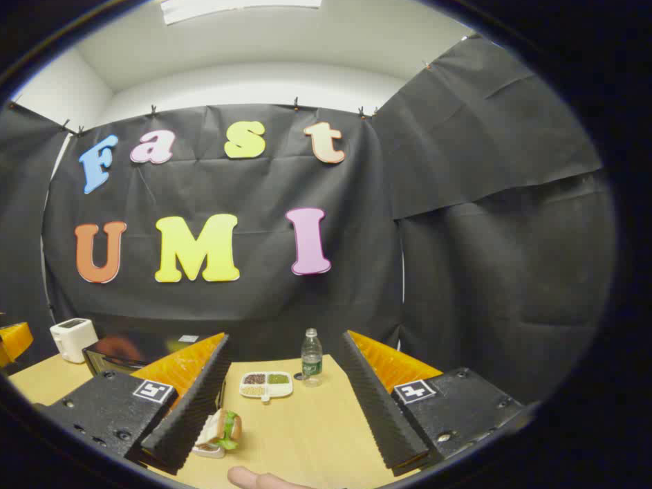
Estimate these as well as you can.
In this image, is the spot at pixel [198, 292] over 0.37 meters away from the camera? yes
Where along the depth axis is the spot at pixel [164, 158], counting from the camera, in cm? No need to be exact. About 76 centimeters from the camera.
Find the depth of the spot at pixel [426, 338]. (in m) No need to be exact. The spot at pixel [426, 338] sits about 0.81 meters away.
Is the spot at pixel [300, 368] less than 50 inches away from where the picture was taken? yes
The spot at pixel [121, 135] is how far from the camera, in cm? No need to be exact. 63 centimeters or so.
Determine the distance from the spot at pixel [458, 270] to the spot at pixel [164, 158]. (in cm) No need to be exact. My estimate is 135 centimeters.
